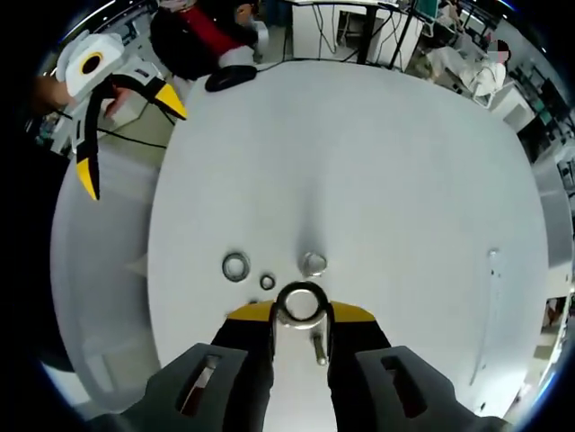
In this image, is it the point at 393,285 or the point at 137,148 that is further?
the point at 137,148

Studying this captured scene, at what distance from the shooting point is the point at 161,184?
0.248 metres

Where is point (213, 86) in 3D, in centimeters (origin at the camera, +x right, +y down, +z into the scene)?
(-15.8, -26.0, 28.1)

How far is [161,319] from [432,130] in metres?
0.553

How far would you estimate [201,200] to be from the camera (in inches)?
9.36

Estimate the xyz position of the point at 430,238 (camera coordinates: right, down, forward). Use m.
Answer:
(0.189, 0.025, 0.215)

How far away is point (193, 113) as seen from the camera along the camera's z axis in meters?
0.283

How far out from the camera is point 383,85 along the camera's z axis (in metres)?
0.292

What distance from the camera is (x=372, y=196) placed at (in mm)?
231

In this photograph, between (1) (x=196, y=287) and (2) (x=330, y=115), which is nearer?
(1) (x=196, y=287)

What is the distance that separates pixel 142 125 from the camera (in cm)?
107.3

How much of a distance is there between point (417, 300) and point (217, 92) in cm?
48.4

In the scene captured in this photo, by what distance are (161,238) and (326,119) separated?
306mm

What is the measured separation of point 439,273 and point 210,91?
1.643ft

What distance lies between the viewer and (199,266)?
0.216 meters

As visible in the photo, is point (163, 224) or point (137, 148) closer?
point (163, 224)

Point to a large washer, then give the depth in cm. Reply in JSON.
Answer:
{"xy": [302, 286], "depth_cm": 12.1}

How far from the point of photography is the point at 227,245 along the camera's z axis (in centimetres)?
22.2
